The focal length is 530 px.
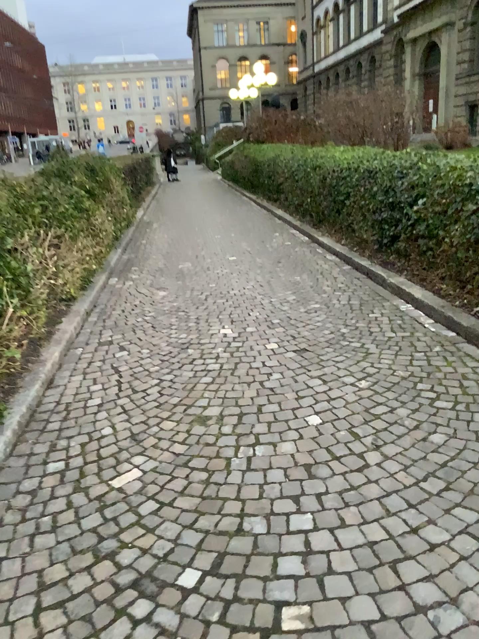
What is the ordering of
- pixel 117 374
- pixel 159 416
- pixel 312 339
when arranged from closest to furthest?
pixel 159 416 < pixel 117 374 < pixel 312 339

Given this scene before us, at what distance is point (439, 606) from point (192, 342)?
284cm

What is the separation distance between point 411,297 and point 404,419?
2421 mm

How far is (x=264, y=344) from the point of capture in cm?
405

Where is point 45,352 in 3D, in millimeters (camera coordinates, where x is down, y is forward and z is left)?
(310, 4137, 1519)

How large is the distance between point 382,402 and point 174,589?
1.64 meters

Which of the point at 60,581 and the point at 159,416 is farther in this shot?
the point at 159,416

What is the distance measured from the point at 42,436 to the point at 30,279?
5.09ft

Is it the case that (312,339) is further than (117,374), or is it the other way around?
(312,339)

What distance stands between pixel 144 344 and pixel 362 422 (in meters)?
2.08

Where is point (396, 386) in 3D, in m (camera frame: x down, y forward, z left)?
(0.45, 3.18, -0.95)

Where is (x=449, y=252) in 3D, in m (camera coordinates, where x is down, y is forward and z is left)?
(-0.55, 4.79, -1.91)

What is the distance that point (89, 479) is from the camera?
2.54 metres

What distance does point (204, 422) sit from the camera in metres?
2.99

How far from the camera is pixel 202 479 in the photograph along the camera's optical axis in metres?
2.45

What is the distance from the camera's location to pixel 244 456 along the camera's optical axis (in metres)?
2.61

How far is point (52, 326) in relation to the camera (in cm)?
467

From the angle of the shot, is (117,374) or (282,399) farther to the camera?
(117,374)

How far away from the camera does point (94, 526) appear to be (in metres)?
2.19

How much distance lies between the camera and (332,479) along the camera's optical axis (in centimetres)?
237

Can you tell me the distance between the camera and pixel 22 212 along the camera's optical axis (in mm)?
4328

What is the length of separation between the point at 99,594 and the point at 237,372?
192 cm

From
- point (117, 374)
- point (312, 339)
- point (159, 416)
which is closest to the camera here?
point (159, 416)
